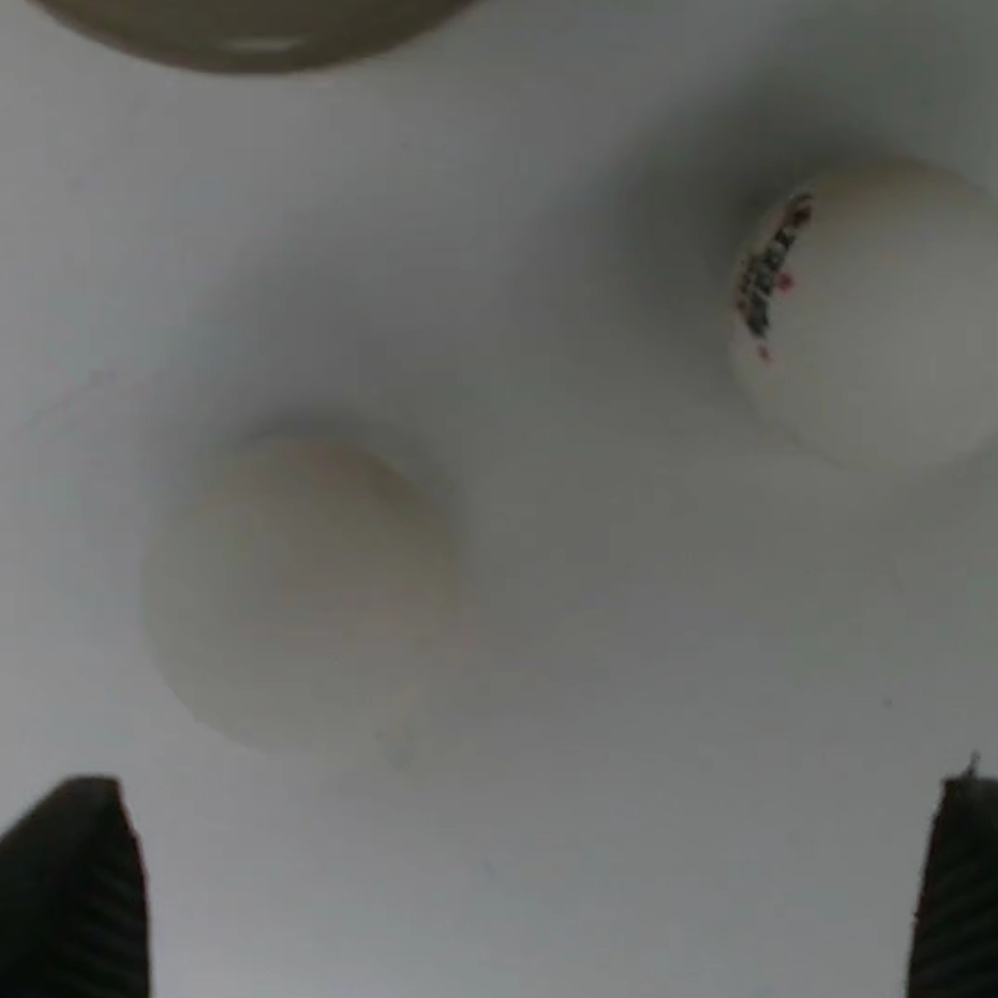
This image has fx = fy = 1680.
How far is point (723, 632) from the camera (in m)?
0.234
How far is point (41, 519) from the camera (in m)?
0.237
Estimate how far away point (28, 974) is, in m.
0.092
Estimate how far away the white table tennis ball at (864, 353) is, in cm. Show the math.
Physical span ≈ 3.9 cm
Opposite edges: (804, 445), (975, 188)
Apparent span = √((975 − 804)² + (445 − 188)²) = 309 px
Distance = focal length × physical span / apparent span = 1680 × 3.9 / 309 = 21.2 cm
